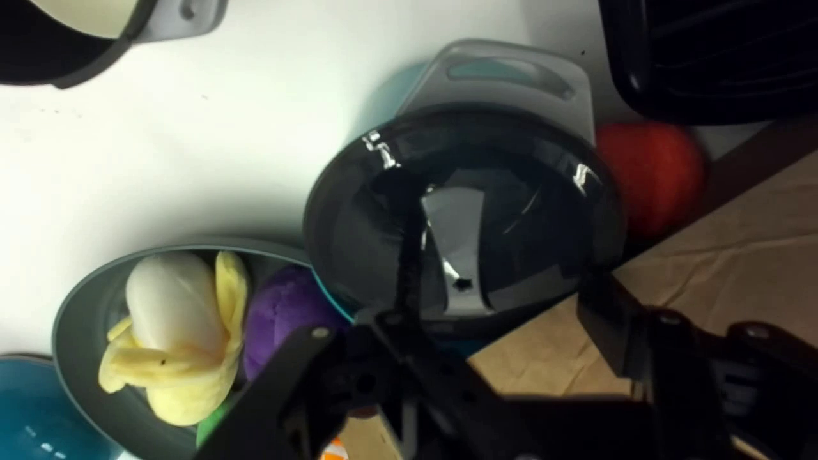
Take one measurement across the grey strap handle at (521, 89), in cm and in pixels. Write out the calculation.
Physical span ≈ 4.8 cm
Endpoints: (424, 74), (591, 101)
Apparent span = sqrt((591 - 424)^2 + (101 - 74)^2) = 169 px
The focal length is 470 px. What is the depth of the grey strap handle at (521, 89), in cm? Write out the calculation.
Distance = focal length * physical span / apparent span = 470 * 4.8 / 169 = 13.3 cm
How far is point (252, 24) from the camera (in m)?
0.205
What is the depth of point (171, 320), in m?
0.233
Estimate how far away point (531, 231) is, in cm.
14.1
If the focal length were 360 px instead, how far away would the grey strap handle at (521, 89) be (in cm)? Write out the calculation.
Distance = focal length * physical span / apparent span = 360 * 4.8 / 169 = 10.2 cm
